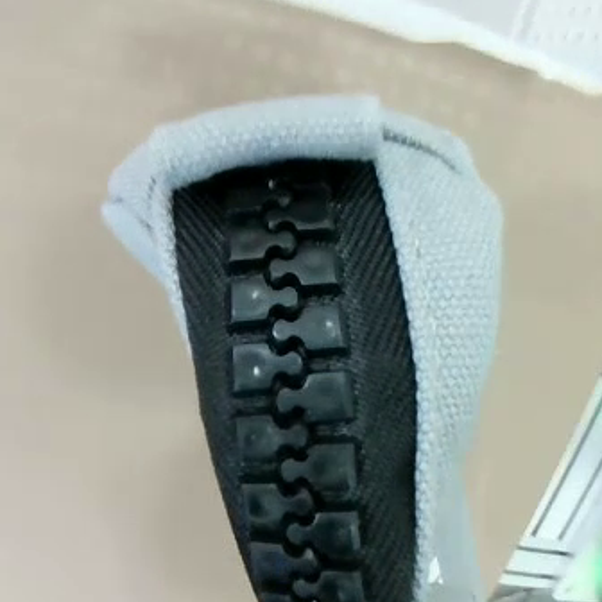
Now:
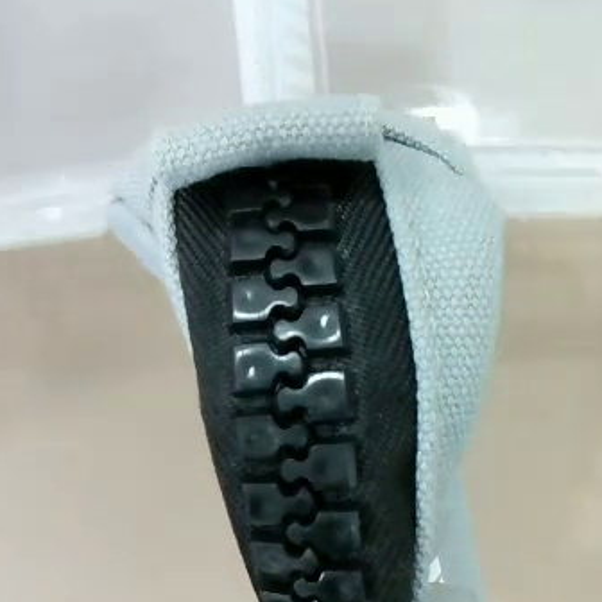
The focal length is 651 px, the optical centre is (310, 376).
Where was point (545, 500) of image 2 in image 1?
hidden
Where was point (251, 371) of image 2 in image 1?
moved
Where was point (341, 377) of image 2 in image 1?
moved
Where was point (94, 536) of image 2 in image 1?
out of view
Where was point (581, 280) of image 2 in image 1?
hidden
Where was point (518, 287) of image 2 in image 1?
hidden
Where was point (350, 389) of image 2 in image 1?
moved
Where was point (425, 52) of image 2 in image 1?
out of view
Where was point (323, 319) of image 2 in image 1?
moved
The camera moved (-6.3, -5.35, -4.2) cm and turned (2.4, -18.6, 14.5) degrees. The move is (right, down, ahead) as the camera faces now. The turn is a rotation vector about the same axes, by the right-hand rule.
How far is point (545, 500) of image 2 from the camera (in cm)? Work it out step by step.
Match in image 1: hidden, so can't triangulate
Depth by eye ≈ 35.4 cm
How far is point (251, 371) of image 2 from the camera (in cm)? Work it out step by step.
Match in image 1: it moved, so can't triangulate
Depth by eye ≈ 6.8 cm
